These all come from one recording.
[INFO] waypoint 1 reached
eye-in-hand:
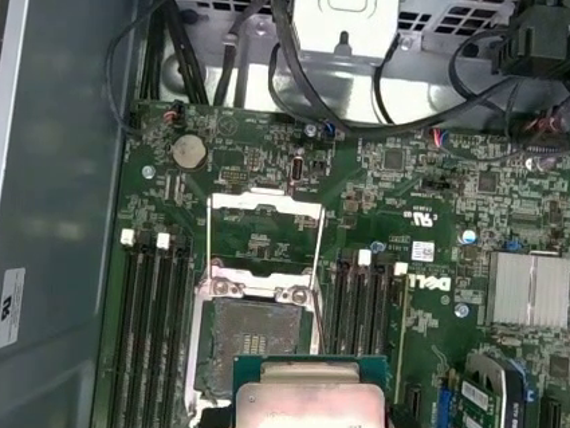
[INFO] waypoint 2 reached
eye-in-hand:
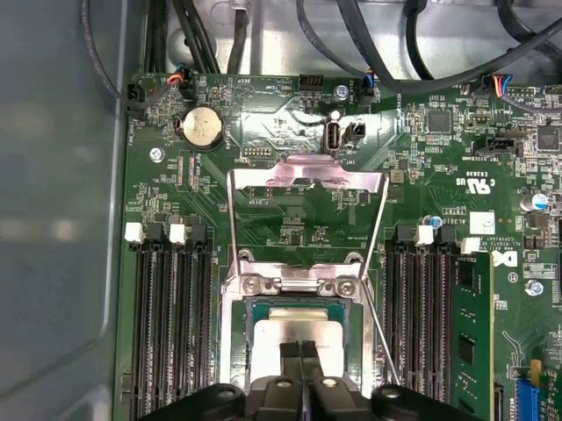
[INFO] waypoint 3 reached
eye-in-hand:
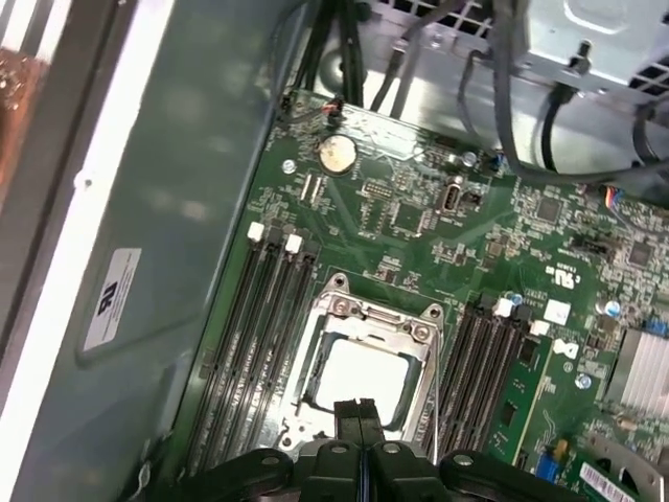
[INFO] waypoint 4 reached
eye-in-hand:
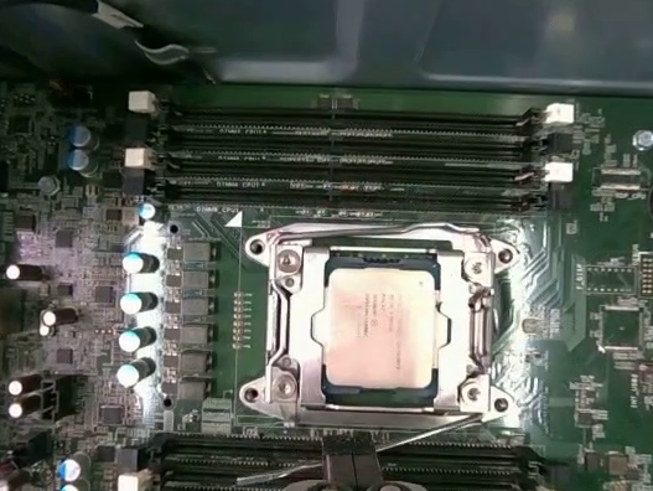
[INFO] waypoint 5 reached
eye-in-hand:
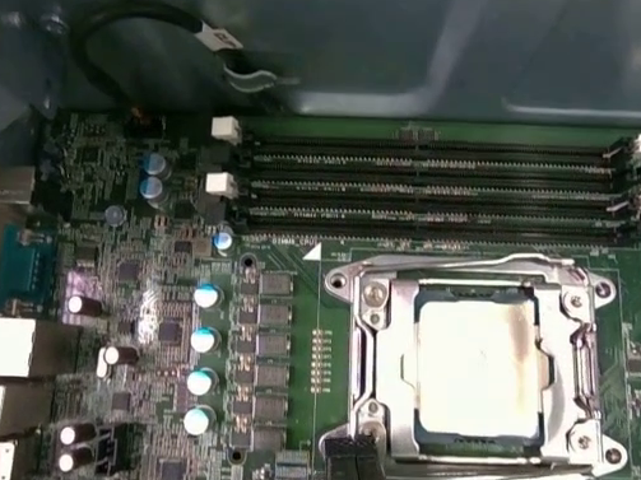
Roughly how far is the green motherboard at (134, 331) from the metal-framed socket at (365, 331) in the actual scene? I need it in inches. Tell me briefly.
They're about 3.2 inches apart.

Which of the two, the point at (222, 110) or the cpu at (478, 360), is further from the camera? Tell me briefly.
The point at (222, 110) sits farther back.

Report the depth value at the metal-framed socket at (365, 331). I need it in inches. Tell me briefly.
The depth is 6.7 inches.

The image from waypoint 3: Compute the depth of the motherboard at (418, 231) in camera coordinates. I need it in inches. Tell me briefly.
Around 9.1 inches.

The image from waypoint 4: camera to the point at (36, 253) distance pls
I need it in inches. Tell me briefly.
I'd say 7.3 inches.

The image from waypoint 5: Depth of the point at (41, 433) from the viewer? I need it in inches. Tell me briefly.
I'd estimate 6.5 inches.

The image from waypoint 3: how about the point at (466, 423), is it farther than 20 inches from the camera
No

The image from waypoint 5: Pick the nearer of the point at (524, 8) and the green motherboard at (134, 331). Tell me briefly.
The nearer one is the point at (524, 8).

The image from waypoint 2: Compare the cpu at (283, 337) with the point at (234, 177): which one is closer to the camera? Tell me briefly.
The point at (234, 177) is nearer the lens.

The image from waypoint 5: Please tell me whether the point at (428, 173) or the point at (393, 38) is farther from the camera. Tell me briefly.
The point at (428, 173) is the more distant one.

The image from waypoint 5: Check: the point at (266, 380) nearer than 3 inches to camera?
No

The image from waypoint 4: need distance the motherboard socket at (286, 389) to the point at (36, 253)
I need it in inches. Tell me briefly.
Best guess: 4.3 inches.

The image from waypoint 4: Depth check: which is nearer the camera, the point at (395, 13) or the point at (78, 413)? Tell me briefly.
That's the point at (395, 13).

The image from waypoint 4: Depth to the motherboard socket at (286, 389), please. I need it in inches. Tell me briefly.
Its depth is about 7.0 inches.

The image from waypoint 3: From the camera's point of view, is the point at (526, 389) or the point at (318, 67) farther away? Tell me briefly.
The point at (318, 67) is further.

